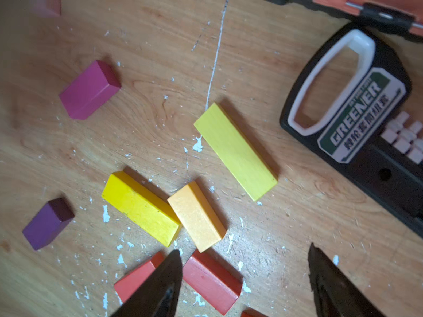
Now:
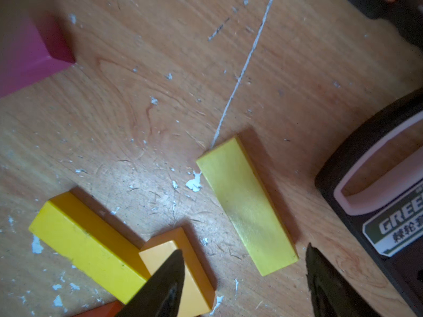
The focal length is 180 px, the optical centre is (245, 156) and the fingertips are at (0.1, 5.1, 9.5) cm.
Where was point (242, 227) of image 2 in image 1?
[232, 165]
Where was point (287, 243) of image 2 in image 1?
[266, 169]
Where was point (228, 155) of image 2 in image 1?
[212, 115]
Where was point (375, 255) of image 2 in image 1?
[336, 165]
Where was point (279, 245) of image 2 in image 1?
[260, 171]
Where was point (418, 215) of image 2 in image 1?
[358, 123]
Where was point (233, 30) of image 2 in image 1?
[205, 40]
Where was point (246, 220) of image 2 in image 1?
[234, 158]
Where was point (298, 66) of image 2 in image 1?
[248, 49]
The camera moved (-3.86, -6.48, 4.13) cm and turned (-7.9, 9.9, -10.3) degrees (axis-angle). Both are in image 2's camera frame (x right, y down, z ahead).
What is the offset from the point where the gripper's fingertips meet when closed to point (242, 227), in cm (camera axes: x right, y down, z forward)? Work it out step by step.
Same point in image 1: (232, 165)
Lens distortion: small
With the camera's turn undone = (232, 165) rotated by (7.9, -9.9, 10.3) degrees = (201, 135)
Parallax in y = 135 − 227 = -92 px
Pixels from centre = 135 − 156 = -21 px
Depth = (focal length × move down − pixels from centre × move ahead) / parallax = (180 × (-6.48) − (-21) × 4.13) / (-92) = (-1166.4 − (-86.73)) / (-92) = -1079.67 / (-92) = 11.7 cm
Right of the camera ≈ -0.2 cm
Down from the camera ≈ 4.3 cm
From the fingertips = (right, down, depth) − fingertips = (-0.2, 4.3, 11.7) − (0.1, 5.1, 9.5) = (-0.3, -0.8, 2.2) cm
Between the fingers? no
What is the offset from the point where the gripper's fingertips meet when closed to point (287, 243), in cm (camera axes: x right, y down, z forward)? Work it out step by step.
Same point in image 1: (266, 169)
Lens distortion: small
With the camera's turn undone = (266, 169) rotated by (7.9, -9.9, 10.3) degrees = (234, 145)
Parallax in y = 145 − 243 = -98 px
Pixels from centre = 145 − 156 = -11 px
Depth = (focal length × move down − pixels from centre × move ahead) / parallax = (180 × (-6.48) − (-11) × 4.13) / (-98) = (-1166.4 − (-45.43)) / (-98) = -1120.97 / (-98) = 11.4 cm
Right of the camera ≈ 2.7 cm
Down from the camera ≈ 5.1 cm
From the fingertips = (right, down, depth) − fingertips = (2.7, 5.1, 11.4) − (0.1, 5.1, 9.5) = (2.6, 0.0, 1.9) cm
Between the fingers? no
